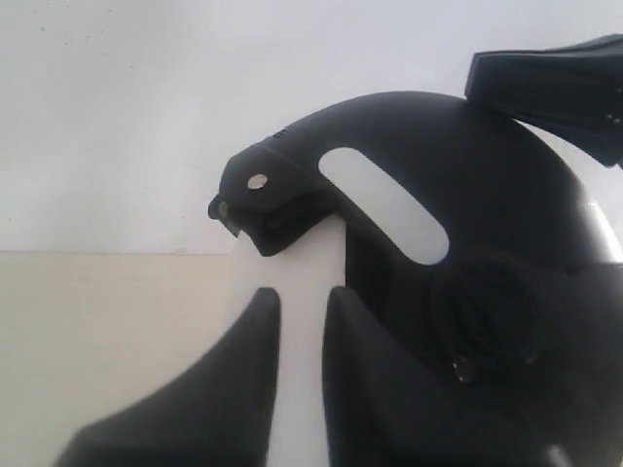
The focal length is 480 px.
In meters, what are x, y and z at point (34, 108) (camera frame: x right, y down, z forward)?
(-0.314, -0.118, 0.552)

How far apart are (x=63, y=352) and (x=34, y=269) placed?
141mm

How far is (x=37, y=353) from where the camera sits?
0.497m

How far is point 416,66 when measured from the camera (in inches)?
27.77

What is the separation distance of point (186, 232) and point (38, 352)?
0.267m

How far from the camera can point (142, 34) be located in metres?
0.548

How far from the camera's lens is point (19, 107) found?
1.789 ft

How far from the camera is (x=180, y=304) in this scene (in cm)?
63.9

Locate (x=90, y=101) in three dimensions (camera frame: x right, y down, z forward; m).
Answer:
(-0.260, -0.130, 0.571)

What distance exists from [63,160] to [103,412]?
1.002ft

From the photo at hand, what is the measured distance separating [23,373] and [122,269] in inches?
7.91

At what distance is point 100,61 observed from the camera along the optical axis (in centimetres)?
55.1

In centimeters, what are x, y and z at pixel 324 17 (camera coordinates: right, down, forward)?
(1.8, -24.6, 60.8)

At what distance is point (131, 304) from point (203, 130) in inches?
9.51

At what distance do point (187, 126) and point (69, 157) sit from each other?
0.481 feet

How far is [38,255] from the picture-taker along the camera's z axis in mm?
622

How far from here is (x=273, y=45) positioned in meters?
0.606

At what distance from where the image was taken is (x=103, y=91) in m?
0.570
